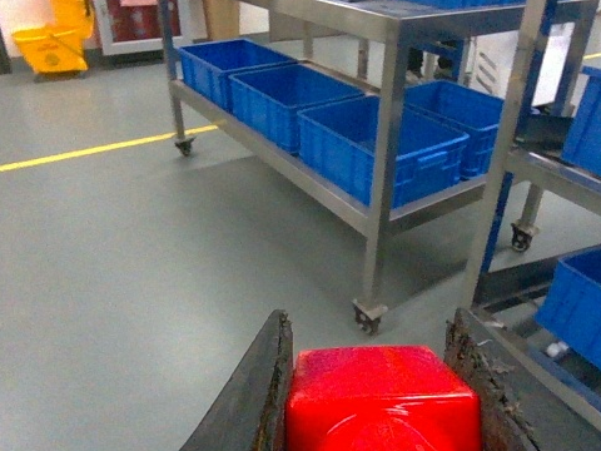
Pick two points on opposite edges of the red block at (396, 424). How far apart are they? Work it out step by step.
Actual size ≈ 3.0 cm
Edge pixels: (287, 424), (478, 424)
Size in pixels = 478 − 287 = 191 px
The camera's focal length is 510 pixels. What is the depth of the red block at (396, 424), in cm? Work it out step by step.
Depth = focal length × actual size ÷ size in pixels = 510 × 3.0 ÷ 191 = 8.0 cm
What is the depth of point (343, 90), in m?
1.838
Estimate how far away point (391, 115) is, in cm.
113.3
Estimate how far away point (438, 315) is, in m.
1.582
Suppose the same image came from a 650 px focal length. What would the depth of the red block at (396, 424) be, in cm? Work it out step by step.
Depth = focal length × actual size ÷ size in pixels = 650 × 3.0 ÷ 191 = 10.2 cm
